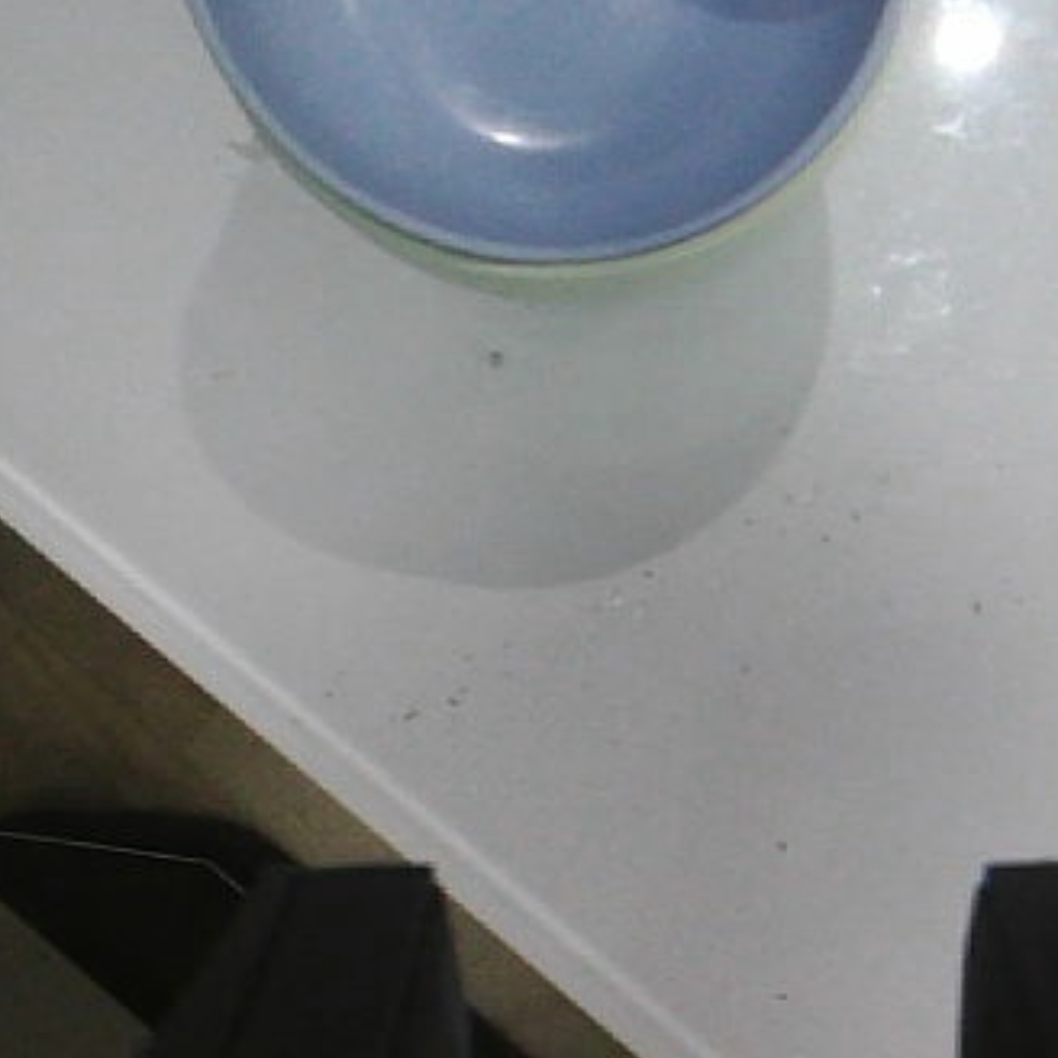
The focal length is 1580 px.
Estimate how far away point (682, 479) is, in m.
0.346
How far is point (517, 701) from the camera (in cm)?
33.4
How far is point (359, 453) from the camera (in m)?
0.347
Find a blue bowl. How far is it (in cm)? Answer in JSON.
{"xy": [537, 37], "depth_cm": 36.0}
